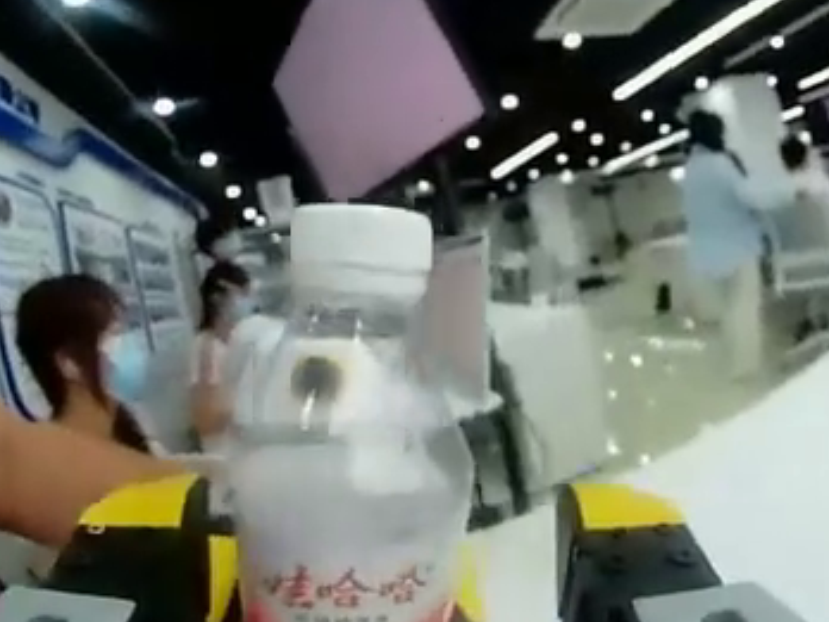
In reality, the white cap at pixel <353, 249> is 2 cm wide.
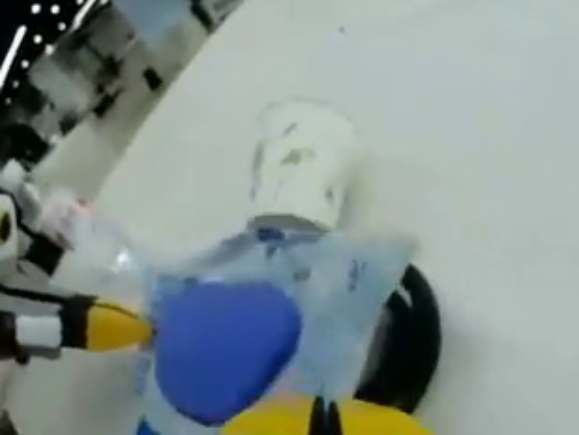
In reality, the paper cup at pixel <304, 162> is 6 cm wide.
